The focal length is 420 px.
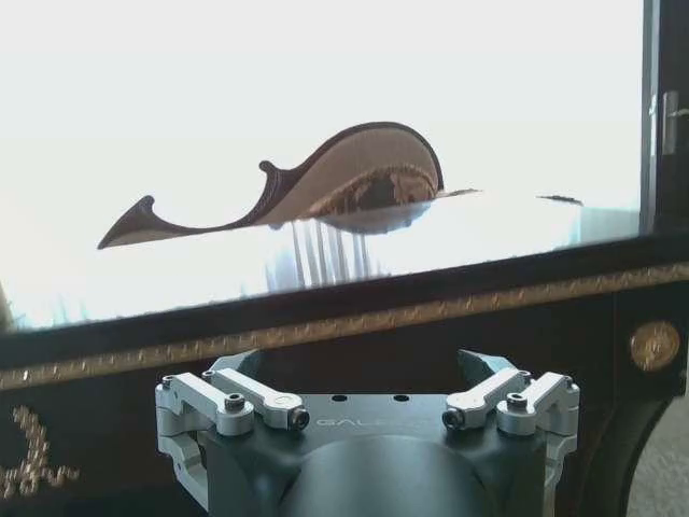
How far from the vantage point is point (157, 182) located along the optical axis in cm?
176.4

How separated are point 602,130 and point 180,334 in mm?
2090

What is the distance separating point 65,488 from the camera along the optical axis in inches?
13.50

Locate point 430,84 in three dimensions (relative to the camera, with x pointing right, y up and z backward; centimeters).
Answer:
(37.2, 73.7, -174.0)

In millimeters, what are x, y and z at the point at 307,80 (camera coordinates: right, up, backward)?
(-133, 734, -1693)

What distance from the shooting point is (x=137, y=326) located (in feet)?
1.028

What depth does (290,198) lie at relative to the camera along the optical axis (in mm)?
1724

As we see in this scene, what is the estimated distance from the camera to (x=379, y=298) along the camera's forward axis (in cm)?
32.7

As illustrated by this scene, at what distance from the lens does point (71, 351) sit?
313mm

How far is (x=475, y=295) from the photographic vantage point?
1.100 feet

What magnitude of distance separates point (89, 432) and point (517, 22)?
1.990 m

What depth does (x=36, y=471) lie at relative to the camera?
13.23 inches

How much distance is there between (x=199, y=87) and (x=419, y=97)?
2.904 ft

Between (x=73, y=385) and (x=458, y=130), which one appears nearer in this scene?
(x=73, y=385)

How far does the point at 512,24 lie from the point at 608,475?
177.4cm

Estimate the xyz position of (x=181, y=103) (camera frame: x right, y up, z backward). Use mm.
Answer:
(-625, 622, -1645)

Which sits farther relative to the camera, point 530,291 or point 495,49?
point 495,49

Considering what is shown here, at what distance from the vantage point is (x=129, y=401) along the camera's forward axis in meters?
0.329

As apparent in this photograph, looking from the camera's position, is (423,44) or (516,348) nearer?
(516,348)

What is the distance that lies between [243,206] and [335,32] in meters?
0.784
